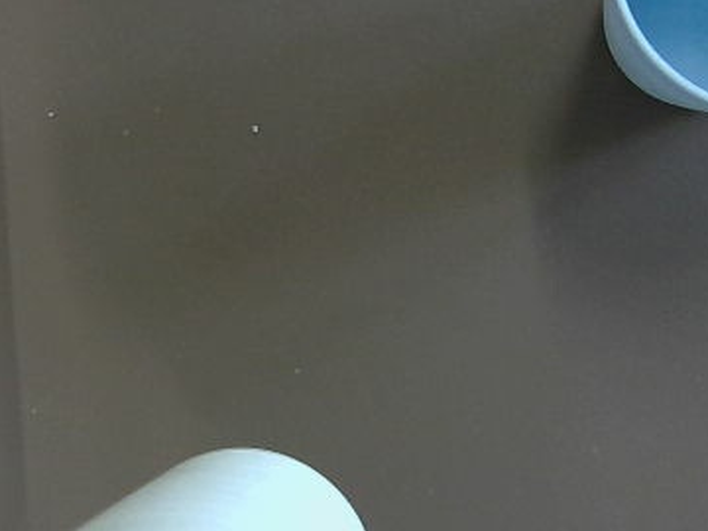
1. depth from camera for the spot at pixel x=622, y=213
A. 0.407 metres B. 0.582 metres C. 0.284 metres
C
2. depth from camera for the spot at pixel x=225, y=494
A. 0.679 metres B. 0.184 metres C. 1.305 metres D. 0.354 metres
B
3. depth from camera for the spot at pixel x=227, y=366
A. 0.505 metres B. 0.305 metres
B
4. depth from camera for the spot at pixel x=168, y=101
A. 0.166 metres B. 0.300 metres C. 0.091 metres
B
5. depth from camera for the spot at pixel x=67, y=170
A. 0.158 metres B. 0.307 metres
B
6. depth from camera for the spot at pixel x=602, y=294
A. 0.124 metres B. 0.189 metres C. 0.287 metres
C
